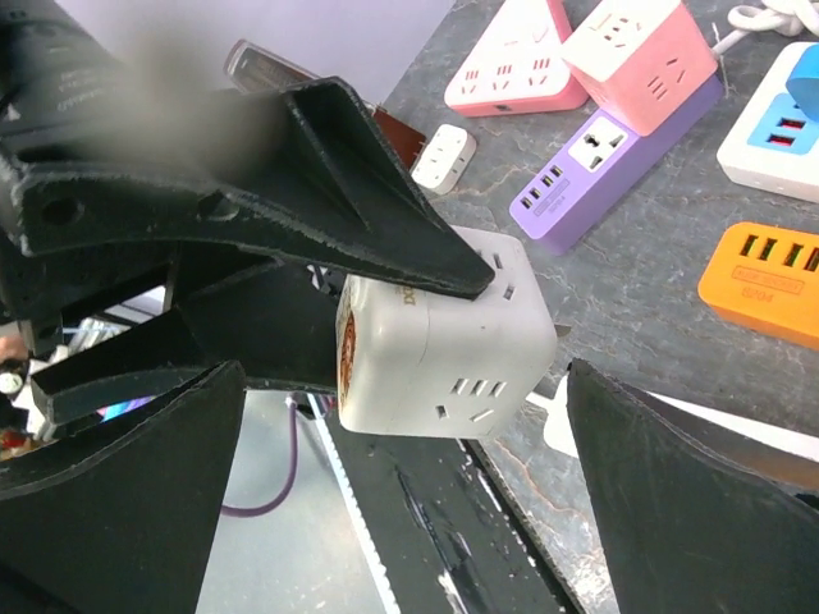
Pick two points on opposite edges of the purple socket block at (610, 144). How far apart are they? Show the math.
True size ≈ 5.6 cm
Opposite edges: (587, 121), (642, 176)
Apparent size = sqrt((642 - 587)^2 + (176 - 121)^2) = 78 px
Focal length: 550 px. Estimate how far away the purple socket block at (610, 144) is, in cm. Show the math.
Depth = focal length * true size / apparent size = 550 * 5.6 / 78 = 39.5 cm
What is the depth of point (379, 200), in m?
0.17
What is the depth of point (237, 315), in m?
0.20
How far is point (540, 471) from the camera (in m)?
0.37
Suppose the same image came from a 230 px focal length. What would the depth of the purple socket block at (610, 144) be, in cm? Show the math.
Depth = focal length * true size / apparent size = 230 * 5.6 / 78 = 16.5 cm
